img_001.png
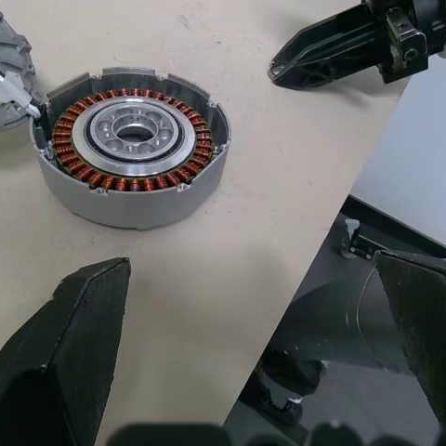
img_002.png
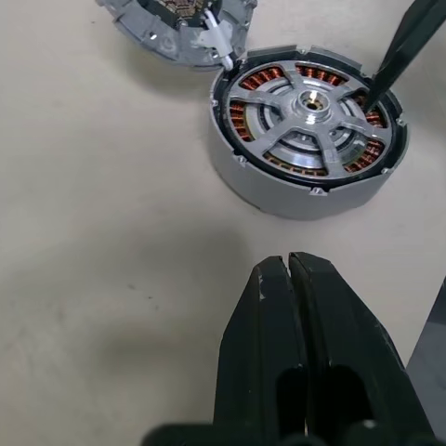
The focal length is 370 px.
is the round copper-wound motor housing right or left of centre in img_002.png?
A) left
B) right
B)
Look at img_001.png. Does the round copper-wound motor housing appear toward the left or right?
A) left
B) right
A)
